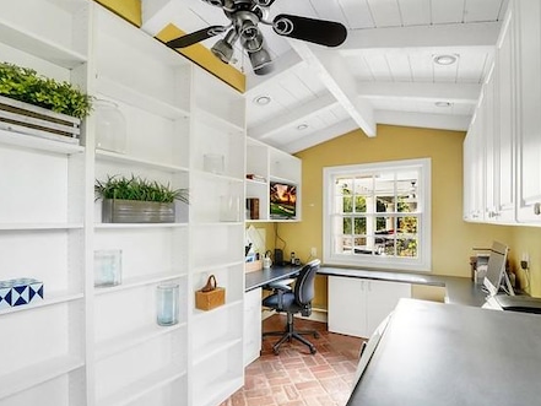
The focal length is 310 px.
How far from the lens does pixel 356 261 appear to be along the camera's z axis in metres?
4.20

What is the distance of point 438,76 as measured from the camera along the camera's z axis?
2.53 m

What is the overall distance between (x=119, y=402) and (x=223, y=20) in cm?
242

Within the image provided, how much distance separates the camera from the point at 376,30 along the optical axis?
2.05m

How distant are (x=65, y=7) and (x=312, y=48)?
1374 millimetres

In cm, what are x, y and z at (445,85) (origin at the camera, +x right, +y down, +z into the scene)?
(151, -100, 263)

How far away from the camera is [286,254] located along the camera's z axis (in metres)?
4.59

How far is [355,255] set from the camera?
13.8 feet

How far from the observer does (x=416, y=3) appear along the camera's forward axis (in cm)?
172

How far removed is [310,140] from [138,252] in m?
2.96

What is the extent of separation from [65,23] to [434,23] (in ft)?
6.75

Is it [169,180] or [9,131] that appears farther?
[169,180]

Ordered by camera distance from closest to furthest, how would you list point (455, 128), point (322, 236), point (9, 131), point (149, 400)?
1. point (9, 131)
2. point (149, 400)
3. point (455, 128)
4. point (322, 236)

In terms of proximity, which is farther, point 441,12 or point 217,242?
point 217,242

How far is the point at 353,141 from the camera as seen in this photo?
4222 mm

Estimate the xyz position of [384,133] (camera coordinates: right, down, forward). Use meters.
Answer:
(1.50, -0.90, 4.02)

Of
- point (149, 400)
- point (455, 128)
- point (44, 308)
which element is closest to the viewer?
point (44, 308)

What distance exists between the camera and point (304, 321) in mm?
4261

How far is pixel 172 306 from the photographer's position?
82.9 inches

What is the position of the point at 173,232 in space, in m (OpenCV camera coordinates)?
(-0.67, 0.21, 2.25)

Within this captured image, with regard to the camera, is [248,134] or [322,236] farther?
[322,236]

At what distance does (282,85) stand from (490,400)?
279 centimetres

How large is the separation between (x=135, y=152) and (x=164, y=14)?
824 mm
